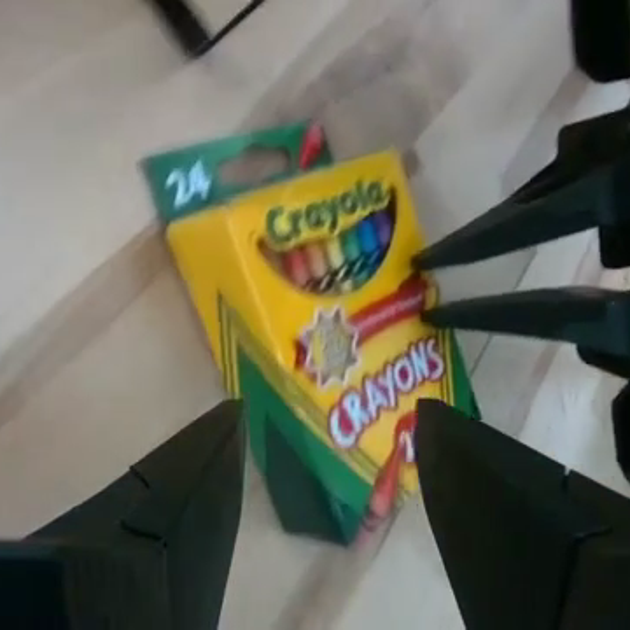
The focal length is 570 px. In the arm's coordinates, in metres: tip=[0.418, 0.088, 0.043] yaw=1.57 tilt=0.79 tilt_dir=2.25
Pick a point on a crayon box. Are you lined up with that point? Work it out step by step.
Crayon box: at (296, 251)
Spot straight below the gripper: (194, 409)
Offset right in the picture ≈ 0.016 m
Offset up in the picture ≈ 0.042 m
Picture right, in the arm's axes = (cos(yaw), sin(yaw)) = (cos(1.57), sin(1.57)) = (0.001, 1.000)
Picture up, in the arm's axes = (-sin(yaw), cos(yaw)) = (-1.000, 0.001)
Move = offset right × picture right + offset up × picture up = 0.016 × (0.001, 1.000) + 0.042 × (-1.000, 0.001) = (-0.042, 0.016) m
Goal = tip + move = (0.418, 0.088) + (-0.042, 0.016) = (0.376, 0.104) m
Length of the move = √((-0.042)² + 0.016²) = 0.045 m
Lined up (within 0.02 m)? 0.045 ≥ 0.02, so no
